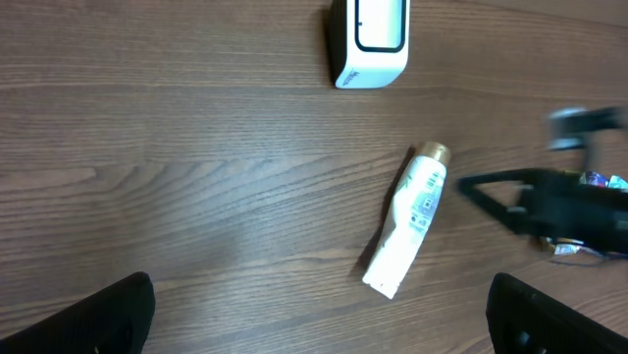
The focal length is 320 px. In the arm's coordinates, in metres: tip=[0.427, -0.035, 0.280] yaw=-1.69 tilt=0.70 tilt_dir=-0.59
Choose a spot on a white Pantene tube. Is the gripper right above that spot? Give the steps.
White Pantene tube: pixel (419, 188)
Where the gripper would land: (224, 244)
Error right in the image ≈ 0.240 m
Error up in the image ≈ 0.071 m
Image right, in the arm's axes = (cos(yaw), sin(yaw)) = (cos(-1.69), sin(-1.69)) = (-0.119, -0.993)
Image up, in the arm's axes = (-sin(yaw), cos(yaw)) = (0.993, -0.119)
Move = error right × image right + error up × image up = 0.240 × (-0.119, -0.993) + 0.071 × (0.993, -0.119) = (0.042, -0.247) m
Goal = tip + move = (0.427, -0.035) + (0.042, -0.247) = (0.469, -0.282) m
Length of the move = √(0.042² + (-0.247)²) = 0.251 m
Lined up (within 0.02 m)? 0.251 ≥ 0.02, so no
